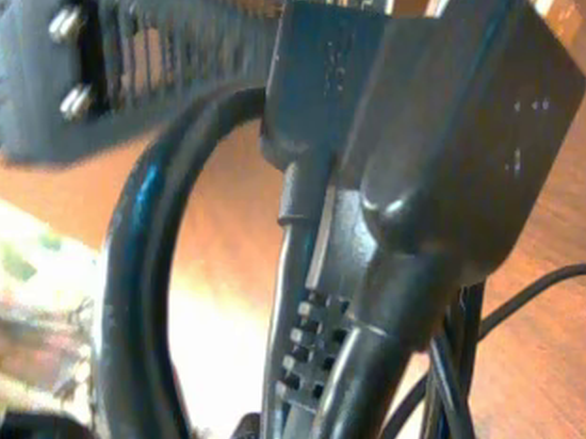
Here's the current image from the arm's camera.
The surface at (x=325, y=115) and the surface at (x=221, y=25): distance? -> 0.08 m.
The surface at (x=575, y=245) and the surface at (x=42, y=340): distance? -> 2.65 m.
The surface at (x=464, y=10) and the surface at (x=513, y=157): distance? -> 0.02 m.
